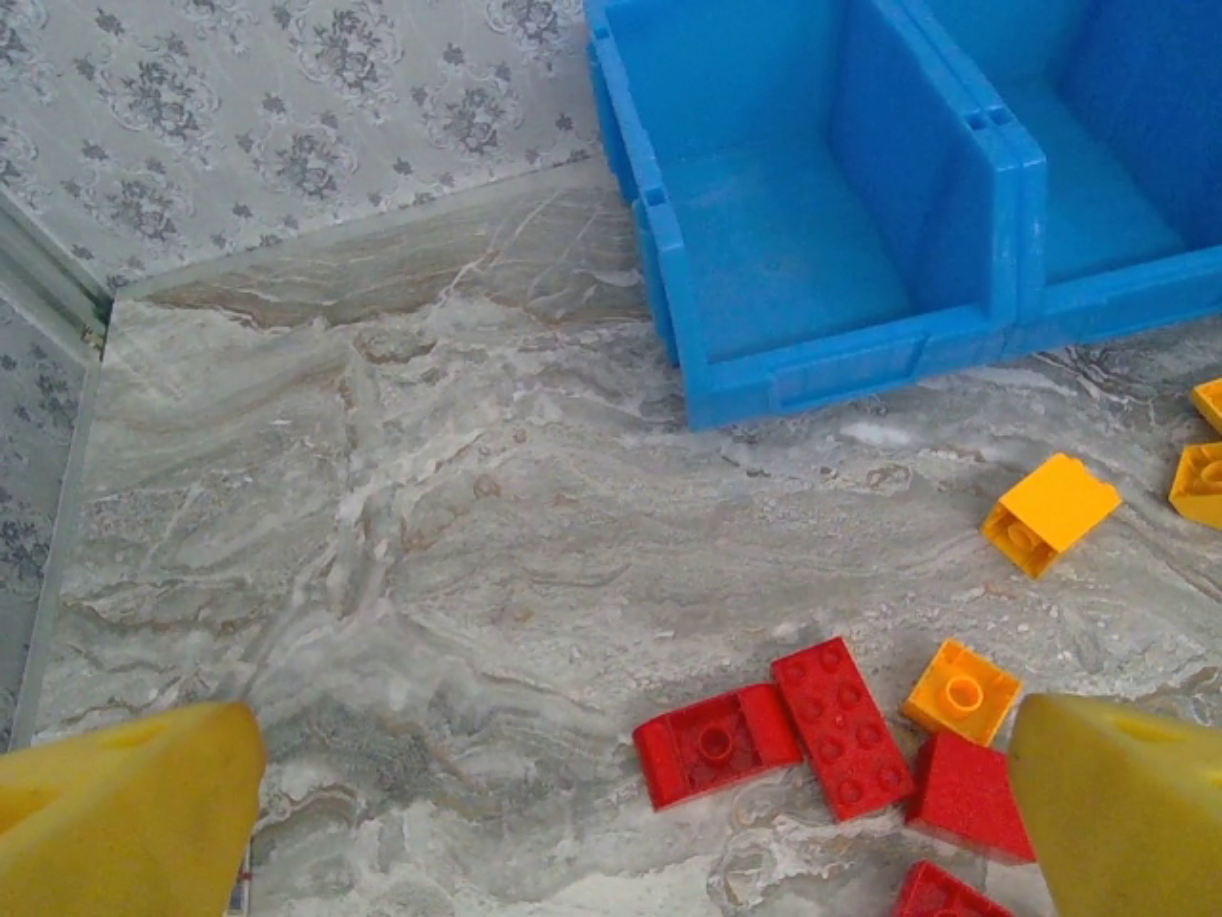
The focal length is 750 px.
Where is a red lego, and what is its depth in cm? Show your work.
Position in the image: (860, 765)
Opposite edges: (805, 745), (878, 713)
Size in the image = sqrt((878 - 805)^2 + (745 - 713)^2) = 80 px
True size ≈ 3.1 cm
Depth = focal length * true size / size in the image = 750 * 3.1 / 80 = 29.1 cm
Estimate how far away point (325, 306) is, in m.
0.478
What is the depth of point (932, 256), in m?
0.377
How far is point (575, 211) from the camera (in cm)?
49.3
